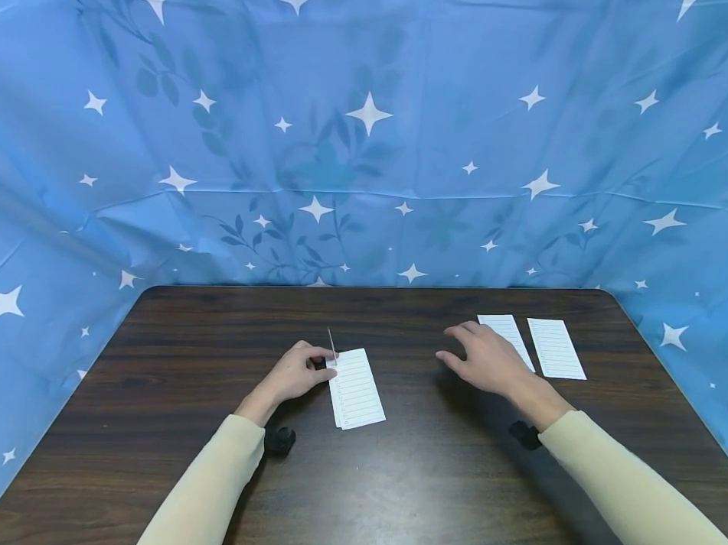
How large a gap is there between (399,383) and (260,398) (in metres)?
0.228

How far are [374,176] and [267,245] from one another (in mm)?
285

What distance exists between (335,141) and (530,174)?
12.25 inches

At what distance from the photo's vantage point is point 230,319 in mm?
719

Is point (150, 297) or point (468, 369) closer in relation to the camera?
point (468, 369)

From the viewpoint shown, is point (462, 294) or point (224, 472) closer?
point (224, 472)

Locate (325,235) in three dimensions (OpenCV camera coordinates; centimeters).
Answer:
(-7.6, -8.1, 70.2)

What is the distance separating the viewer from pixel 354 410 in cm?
56.5

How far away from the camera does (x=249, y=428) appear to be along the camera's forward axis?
1.498 ft

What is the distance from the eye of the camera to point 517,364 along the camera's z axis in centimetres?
48.4

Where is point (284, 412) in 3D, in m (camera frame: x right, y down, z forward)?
(-0.125, 0.244, 0.565)

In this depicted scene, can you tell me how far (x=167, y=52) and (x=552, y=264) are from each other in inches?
29.68

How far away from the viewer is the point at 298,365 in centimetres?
54.8

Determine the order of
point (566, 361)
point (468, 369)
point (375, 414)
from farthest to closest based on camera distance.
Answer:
point (566, 361), point (375, 414), point (468, 369)

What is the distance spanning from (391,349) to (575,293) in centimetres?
42.7

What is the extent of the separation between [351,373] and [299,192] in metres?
0.359

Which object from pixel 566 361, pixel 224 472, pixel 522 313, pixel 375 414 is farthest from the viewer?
pixel 522 313

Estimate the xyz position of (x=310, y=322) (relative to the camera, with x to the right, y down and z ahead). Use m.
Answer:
(-0.106, 0.110, 0.709)

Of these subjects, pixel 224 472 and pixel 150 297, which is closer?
pixel 224 472

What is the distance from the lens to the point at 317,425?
1.808 ft

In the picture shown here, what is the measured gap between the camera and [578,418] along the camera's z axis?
40.7cm

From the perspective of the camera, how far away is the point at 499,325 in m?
0.693

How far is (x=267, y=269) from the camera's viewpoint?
789mm
